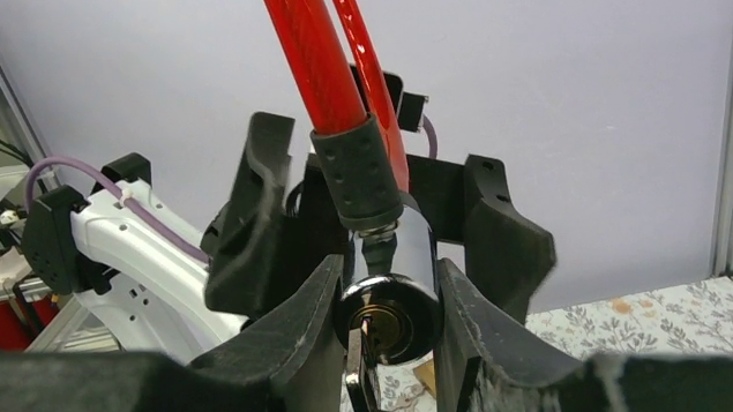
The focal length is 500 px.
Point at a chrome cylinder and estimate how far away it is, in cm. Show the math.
Pixel: (390, 294)
Endpoints: (379, 230), (393, 363)
Size in pixels = sqrt((393 - 379)^2 + (363 - 230)^2) = 134 px
Physical size ≈ 3.1 cm
Distance = focal length * physical size / size in pixels = 500 * 3.1 / 134 = 11.6 cm
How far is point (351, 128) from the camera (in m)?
0.108
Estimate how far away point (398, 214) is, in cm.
11.9
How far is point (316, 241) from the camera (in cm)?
23.5
